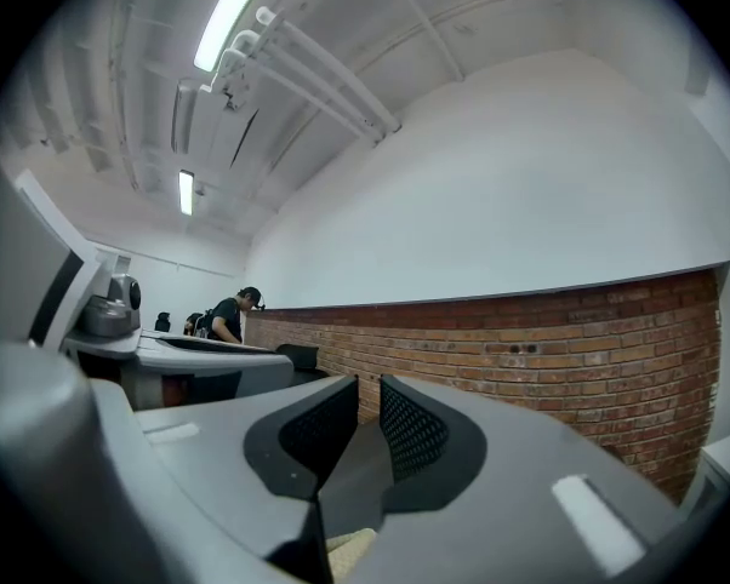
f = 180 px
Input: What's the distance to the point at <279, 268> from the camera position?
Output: About 87.7 in
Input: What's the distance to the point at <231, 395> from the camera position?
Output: About 3.5 in
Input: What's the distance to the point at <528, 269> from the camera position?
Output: About 21.6 in
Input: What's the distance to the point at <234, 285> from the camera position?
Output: About 143.0 in
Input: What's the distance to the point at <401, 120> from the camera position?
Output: About 45.0 in
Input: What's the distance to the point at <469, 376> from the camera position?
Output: About 29.0 in
